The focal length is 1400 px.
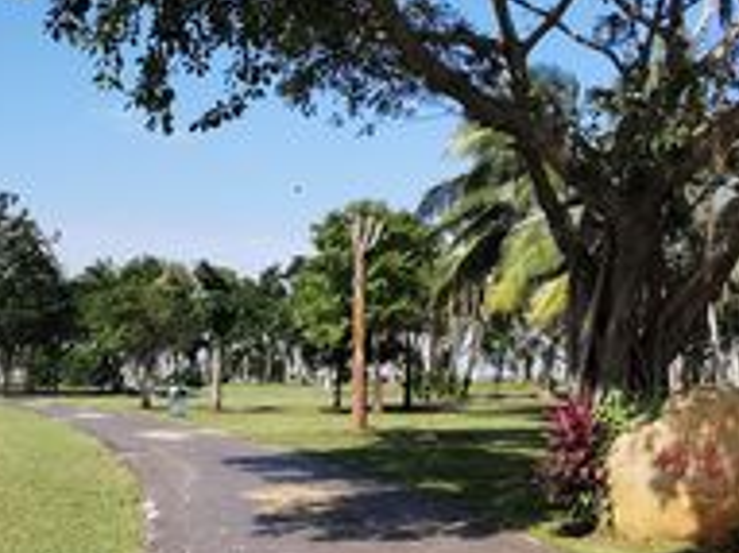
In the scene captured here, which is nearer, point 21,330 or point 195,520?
point 195,520

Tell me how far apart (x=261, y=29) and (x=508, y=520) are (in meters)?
6.45

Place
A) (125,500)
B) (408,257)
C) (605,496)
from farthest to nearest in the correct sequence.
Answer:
(408,257)
(125,500)
(605,496)

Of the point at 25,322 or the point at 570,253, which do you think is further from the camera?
the point at 25,322

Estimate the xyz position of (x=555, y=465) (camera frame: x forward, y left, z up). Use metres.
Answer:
(14.32, -1.87, -1.90)

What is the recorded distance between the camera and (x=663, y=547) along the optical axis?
39.4 ft

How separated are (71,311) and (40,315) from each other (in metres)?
3.06

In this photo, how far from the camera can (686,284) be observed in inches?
641

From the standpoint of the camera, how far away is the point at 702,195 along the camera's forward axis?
22.1m

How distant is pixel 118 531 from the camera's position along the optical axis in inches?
523

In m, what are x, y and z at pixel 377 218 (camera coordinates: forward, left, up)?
(39.55, -0.20, 1.66)

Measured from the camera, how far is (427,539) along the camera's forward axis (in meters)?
12.8

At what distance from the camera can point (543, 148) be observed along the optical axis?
52.9 feet

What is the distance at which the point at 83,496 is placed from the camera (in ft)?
53.4

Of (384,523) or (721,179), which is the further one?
(721,179)

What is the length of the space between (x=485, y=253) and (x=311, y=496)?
92.2ft

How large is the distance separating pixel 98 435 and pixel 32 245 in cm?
4436

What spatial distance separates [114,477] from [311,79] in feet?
19.5

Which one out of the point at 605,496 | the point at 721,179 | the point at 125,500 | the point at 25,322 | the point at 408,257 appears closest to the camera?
the point at 605,496

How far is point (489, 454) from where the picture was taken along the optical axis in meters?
23.3

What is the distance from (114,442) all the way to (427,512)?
1257 cm

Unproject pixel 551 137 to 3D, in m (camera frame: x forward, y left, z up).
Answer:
(16.30, -2.11, 1.63)

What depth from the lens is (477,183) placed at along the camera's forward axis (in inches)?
1732
